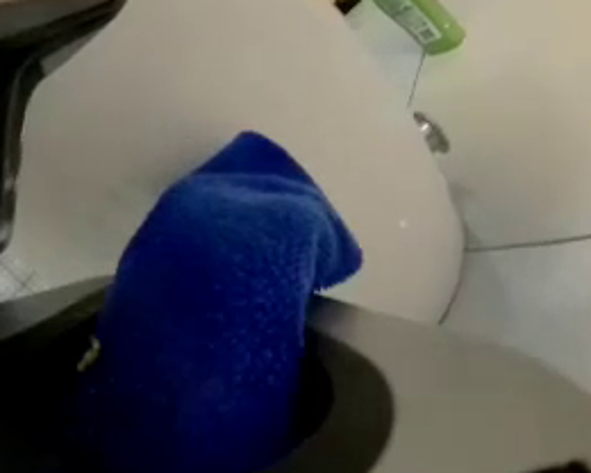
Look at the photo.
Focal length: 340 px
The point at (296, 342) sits nine centimetres from the camera.
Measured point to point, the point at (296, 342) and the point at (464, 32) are fifty-six centimetres apart.
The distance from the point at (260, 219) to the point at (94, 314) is five centimetres.
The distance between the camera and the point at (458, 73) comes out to forty-seven centimetres.
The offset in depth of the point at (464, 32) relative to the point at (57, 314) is forty centimetres.
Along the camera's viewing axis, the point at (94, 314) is eight centimetres out.
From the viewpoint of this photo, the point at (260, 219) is nine centimetres away.
